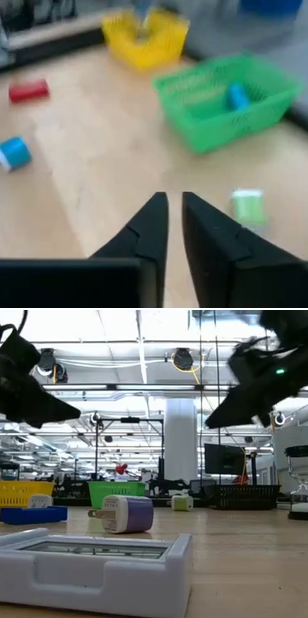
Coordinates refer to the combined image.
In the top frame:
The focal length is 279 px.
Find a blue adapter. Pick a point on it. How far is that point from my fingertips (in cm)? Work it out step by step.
Where the fingertips would meet: at (173, 203), depth ≈ 10.9 cm
Blue adapter: at (8, 154), depth ≈ 32.6 cm
Forward = object depth − fingertip depth = 32.6 − 10.9 = 21.7 cm
Right of the fingertips ≈ -17.2 cm
Down from the fingertips ≈ -2.0 cm
Total distance = √(forward² + right² + down²) = √(21.7² + (-17.2)² + (-2.0)²) = 27.8 cm
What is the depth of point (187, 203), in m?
0.095
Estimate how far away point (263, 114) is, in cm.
33.4
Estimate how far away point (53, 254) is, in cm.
25.9
